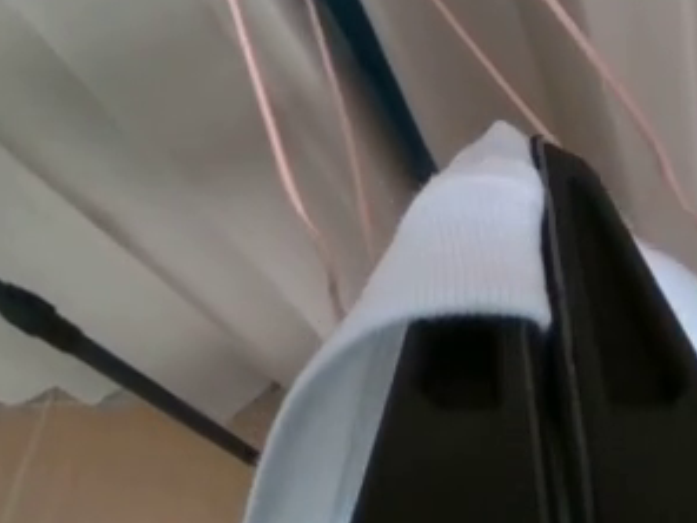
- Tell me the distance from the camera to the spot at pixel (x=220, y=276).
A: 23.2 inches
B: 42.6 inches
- B
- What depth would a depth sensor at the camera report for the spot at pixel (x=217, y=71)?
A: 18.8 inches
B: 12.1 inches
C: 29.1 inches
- C
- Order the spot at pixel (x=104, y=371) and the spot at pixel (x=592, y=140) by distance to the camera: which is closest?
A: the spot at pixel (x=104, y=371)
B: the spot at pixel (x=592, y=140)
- B
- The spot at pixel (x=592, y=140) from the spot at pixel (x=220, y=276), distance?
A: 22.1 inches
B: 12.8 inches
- A
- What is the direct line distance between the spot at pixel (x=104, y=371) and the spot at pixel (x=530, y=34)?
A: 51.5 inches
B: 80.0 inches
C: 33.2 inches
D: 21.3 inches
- D
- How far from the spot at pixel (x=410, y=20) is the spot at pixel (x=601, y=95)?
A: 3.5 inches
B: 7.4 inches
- B
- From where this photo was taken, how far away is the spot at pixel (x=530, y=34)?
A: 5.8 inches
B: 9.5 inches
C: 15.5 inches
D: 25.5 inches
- D
